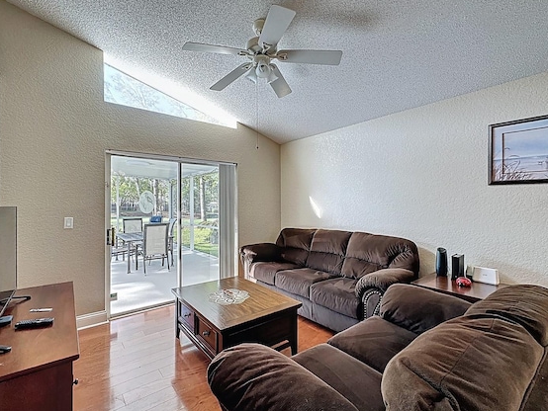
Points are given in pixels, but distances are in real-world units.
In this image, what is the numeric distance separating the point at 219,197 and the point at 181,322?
213 cm

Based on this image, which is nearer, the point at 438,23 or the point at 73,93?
the point at 438,23

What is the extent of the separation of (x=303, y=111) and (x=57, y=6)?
9.30 feet

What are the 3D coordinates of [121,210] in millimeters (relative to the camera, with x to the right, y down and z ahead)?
(-1995, 69, 3449)

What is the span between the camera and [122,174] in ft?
11.3

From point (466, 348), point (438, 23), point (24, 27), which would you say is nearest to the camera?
point (466, 348)

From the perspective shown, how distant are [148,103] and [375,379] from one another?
12.4 ft

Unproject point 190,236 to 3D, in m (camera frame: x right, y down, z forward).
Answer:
(-1.28, 0.47, 4.09)

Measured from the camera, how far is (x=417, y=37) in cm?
223

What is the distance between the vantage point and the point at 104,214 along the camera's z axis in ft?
10.4

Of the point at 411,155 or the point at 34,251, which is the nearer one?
the point at 34,251

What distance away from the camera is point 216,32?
8.21 feet

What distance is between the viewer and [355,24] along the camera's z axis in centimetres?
219

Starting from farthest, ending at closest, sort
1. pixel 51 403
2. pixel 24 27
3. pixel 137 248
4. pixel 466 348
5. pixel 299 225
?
1. pixel 299 225
2. pixel 137 248
3. pixel 24 27
4. pixel 51 403
5. pixel 466 348

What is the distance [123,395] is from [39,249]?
1.83 metres

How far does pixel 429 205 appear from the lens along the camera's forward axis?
3.19m

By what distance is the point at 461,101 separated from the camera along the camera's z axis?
2958mm

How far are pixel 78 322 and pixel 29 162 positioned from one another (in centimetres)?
180

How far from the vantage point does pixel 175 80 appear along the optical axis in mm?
3403

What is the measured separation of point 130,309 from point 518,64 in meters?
4.74

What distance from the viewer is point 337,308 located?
282 centimetres

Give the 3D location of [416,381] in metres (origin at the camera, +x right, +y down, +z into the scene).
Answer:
(0.34, 0.42, 0.69)

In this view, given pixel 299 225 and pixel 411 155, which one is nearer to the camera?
pixel 411 155
